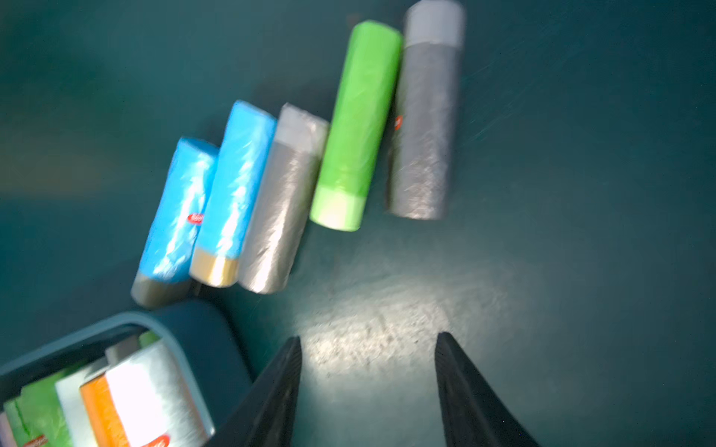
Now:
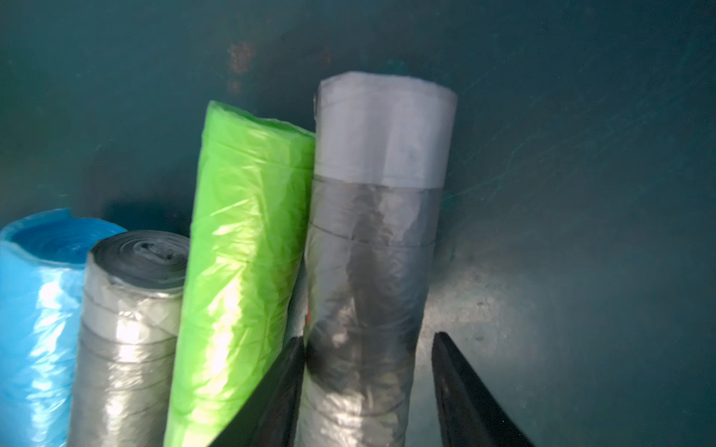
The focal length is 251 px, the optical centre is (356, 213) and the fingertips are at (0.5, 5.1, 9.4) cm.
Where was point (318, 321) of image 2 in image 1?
[406, 114]
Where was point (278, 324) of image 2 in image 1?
[381, 131]
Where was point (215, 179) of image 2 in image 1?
[362, 50]
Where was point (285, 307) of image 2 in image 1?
[387, 123]
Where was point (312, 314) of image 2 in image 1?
[403, 115]
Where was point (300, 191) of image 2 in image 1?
[398, 57]
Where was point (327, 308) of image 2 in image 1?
[411, 105]
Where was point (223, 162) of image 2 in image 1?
[368, 43]
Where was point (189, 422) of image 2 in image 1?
[335, 186]
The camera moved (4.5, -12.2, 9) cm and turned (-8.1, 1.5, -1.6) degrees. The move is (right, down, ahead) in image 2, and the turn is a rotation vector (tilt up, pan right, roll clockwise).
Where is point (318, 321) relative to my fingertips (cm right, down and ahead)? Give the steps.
Same point in image 1: (406, 114)
Lens distortion: small, but non-square pixels can throw off triangulation
Estimated depth ~ 8.0 cm
Right of the camera ~ -1.2 cm
Down from the camera ~ 3.2 cm
Offset = (right, down, depth) - fingertips = (-1.2, 3.2, 8.0) - (0.5, 5.1, 9.4) = (-1.7, -1.9, -1.4) cm
Between the fingers? no
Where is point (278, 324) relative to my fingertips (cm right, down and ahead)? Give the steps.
Same point in image 1: (381, 131)
Lens distortion: small, but non-square pixels can throw off triangulation
Estimated depth ~ 10.3 cm
Right of the camera ~ -3.2 cm
Down from the camera ~ 4.3 cm
Offset = (right, down, depth) - fingertips = (-3.2, 4.3, 10.3) - (0.5, 5.1, 9.4) = (-3.7, -0.8, 0.9) cm
Between the fingers? maybe
